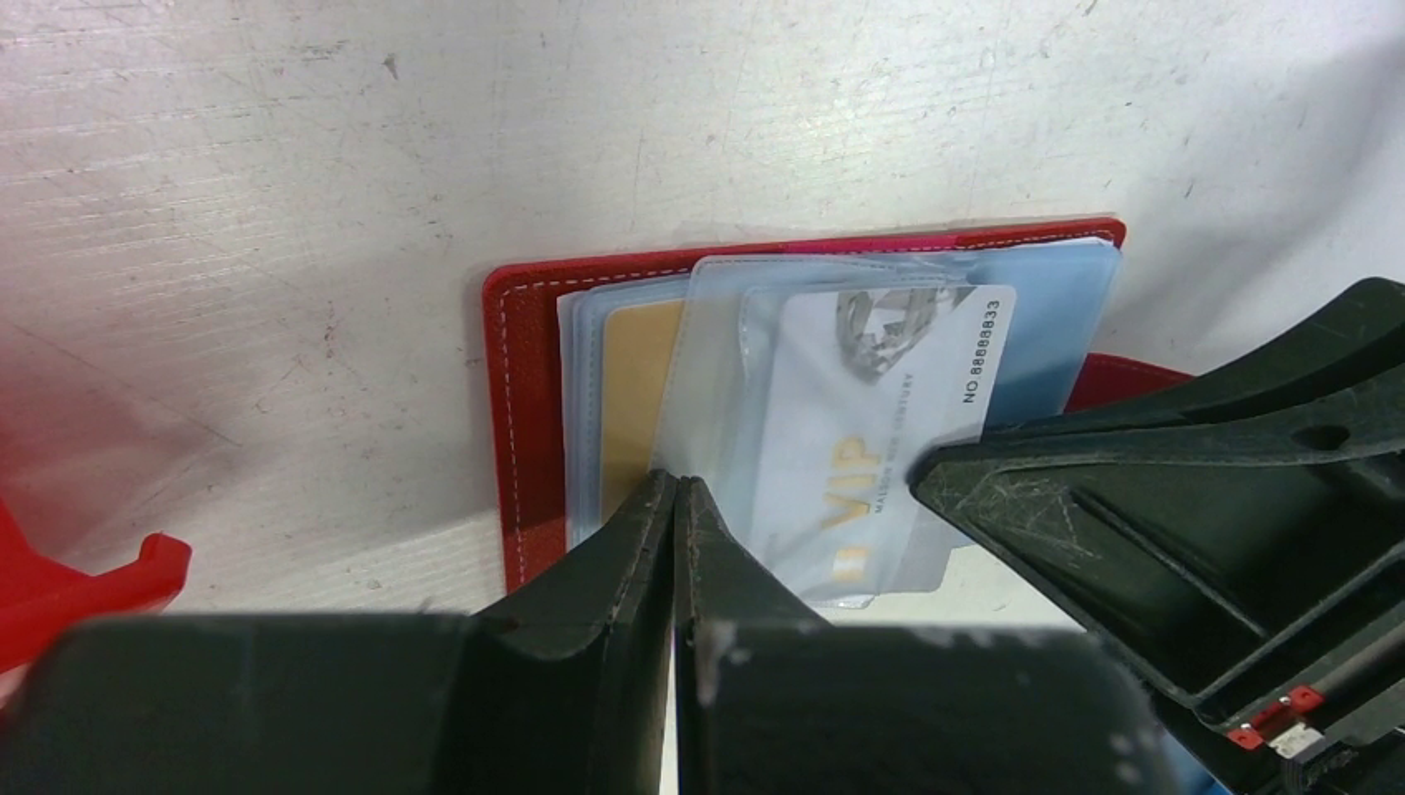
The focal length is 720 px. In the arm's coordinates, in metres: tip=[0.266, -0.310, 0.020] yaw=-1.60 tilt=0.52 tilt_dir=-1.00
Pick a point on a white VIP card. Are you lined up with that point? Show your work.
White VIP card: pixel (885, 363)
Going straight down, the gripper lands at: (652, 454)
Gap right in the image: about 0.049 m
Gap up in the image: about 0.018 m
Image right, in the arm's axes = (cos(yaw), sin(yaw)) = (cos(-1.60), sin(-1.60)) = (-0.029, -1.000)
Image up, in the arm's axes = (-sin(yaw), cos(yaw)) = (1.000, -0.029)
Move = gap right * image right + gap up * image up = 0.049 * (-0.029, -1.000) + 0.018 * (1.000, -0.029) = (0.017, -0.050) m
New position = tip + move = (0.266, -0.310) + (0.017, -0.050) = (0.283, -0.360) m
Length of the move = sqrt(0.017^2 + (-0.050)^2) = 0.053 m
Lined up (within 0.02 m)? 0.053 >= 0.02, so no
